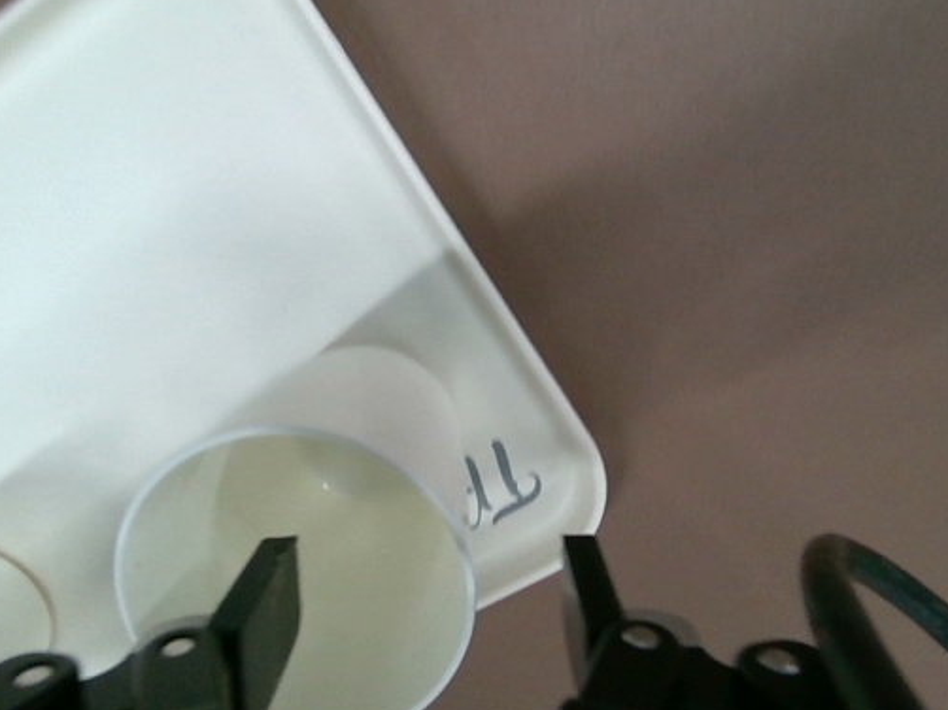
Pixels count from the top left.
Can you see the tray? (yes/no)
yes
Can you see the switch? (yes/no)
no
